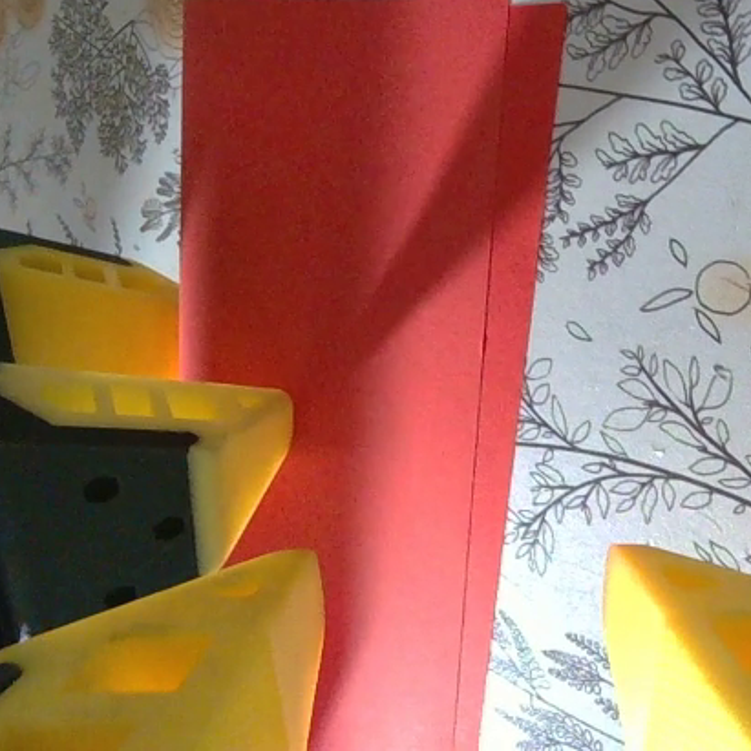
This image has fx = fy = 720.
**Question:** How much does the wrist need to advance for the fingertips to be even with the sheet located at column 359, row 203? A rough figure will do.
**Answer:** Roughly 8cm.

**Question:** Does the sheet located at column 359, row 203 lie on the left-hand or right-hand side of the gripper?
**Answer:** From what I can see, left.

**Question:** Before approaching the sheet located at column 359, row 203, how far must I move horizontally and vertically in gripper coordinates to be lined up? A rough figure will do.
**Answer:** Go 2cm to the left and 3cm up.

